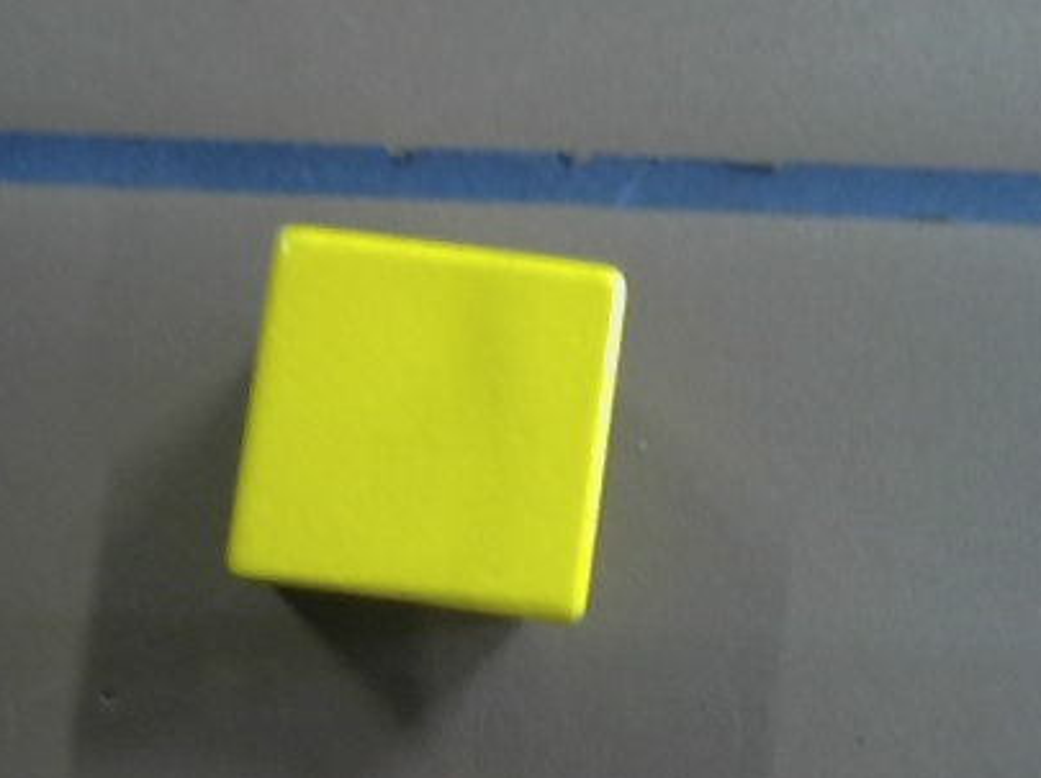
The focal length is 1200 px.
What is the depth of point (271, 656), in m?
0.21
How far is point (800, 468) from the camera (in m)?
0.21
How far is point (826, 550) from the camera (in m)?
0.21
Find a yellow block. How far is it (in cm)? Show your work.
Pixel: (438, 378)
Opposite edges: (404, 600), (452, 244)
Span in pixels = √((452 - 404)² + (600 - 244)²) = 359 px
Actual span ≈ 5.0 cm
Depth = focal length · actual span / span in pixels = 1200 · 5.0 / 359 = 16.7 cm
